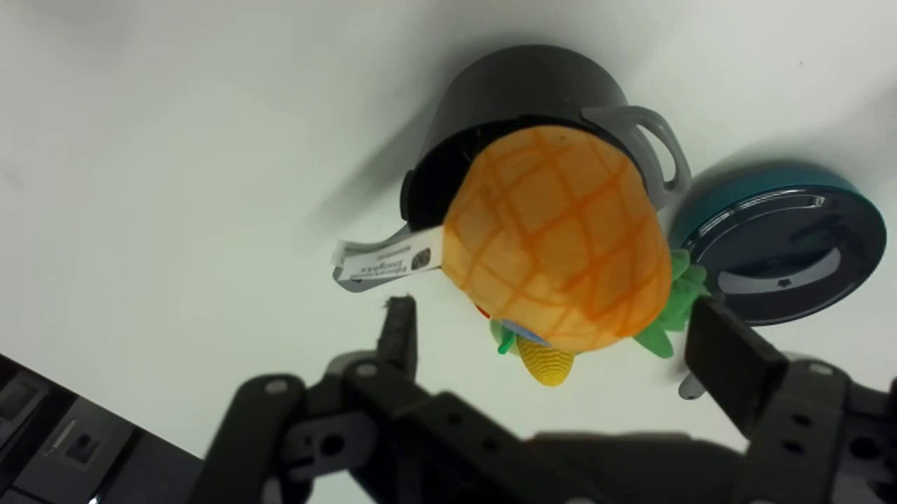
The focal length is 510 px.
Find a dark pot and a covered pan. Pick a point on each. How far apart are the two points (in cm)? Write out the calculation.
Dark pot: at (537, 85), depth ≈ 22.6 cm
Covered pan: at (778, 245), depth ≈ 30.4 cm
Offset in the image plane ≈ 17.1 cm
Depth offset = 30.4 - 22.6 = 7.8 cm
Total distance = √(offset in the image plane² + depth offset²) = √(17.1² + 7.8²) = 18.8 cm
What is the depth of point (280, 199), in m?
0.37
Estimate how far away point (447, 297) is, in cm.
41.7
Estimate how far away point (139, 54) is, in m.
0.31
